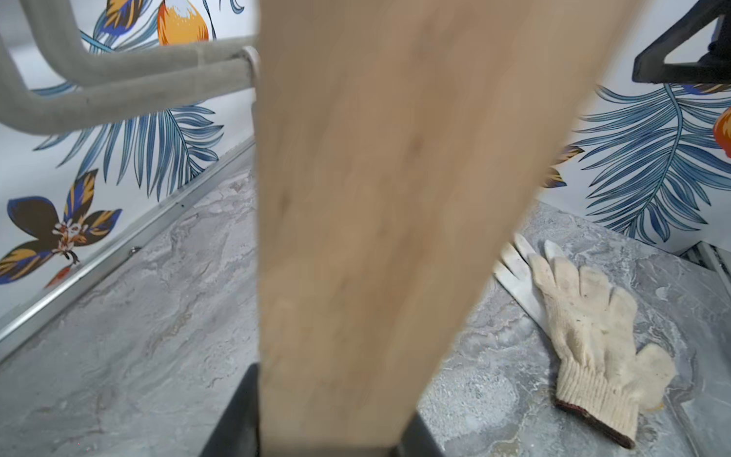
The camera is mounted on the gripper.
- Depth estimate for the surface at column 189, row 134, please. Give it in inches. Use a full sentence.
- The surface at column 189, row 134 has a depth from the camera of 16.7in.
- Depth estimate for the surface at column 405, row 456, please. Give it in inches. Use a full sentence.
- The surface at column 405, row 456 has a depth from the camera of 2.6in.
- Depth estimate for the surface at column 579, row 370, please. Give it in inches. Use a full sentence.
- The surface at column 579, row 370 has a depth from the camera of 15.3in.
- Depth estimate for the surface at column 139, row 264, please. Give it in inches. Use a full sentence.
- The surface at column 139, row 264 has a depth from the camera of 13.5in.
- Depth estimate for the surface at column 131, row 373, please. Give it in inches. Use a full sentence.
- The surface at column 131, row 373 has a depth from the camera of 10.9in.
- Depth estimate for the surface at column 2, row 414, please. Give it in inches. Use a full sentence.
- The surface at column 2, row 414 has a depth from the camera of 9.3in.
